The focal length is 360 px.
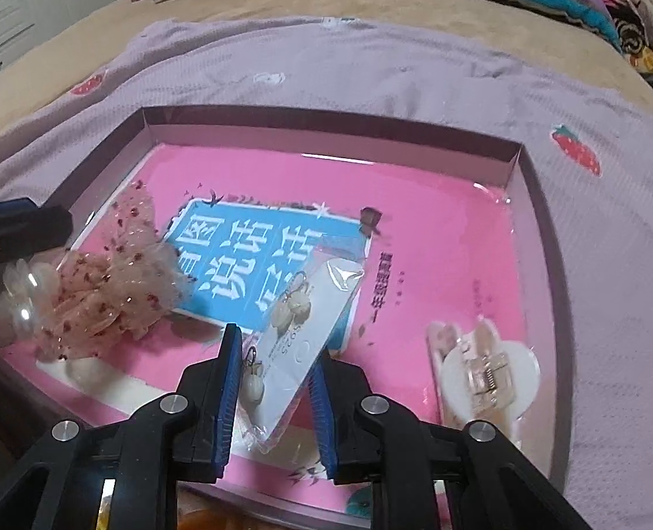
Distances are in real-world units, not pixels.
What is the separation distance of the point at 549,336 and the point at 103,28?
1.181m

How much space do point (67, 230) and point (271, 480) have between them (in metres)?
0.134

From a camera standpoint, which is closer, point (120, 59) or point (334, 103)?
point (334, 103)

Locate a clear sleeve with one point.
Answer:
(305,319)

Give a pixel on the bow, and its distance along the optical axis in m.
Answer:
[118, 273], 0.152 m

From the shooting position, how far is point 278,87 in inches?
12.17

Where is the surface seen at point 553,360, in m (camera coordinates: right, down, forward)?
(0.104, 0.044, 0.134)

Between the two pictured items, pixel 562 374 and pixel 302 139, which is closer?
pixel 562 374

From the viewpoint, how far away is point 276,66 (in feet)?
1.112

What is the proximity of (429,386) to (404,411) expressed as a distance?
0.084 metres

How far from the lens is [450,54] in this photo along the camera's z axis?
0.374m

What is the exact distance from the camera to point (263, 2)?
634mm

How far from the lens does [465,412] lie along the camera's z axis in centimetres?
11.4

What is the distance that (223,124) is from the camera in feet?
0.822

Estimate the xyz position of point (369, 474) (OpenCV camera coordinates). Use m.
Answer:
(0.011, 0.045, 0.067)

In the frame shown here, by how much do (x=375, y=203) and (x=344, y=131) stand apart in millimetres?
58

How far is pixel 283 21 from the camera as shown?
0.433 metres

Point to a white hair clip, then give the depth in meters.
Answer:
(486, 366), 0.121 meters

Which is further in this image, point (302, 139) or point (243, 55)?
point (243, 55)

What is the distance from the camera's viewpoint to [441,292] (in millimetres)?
183
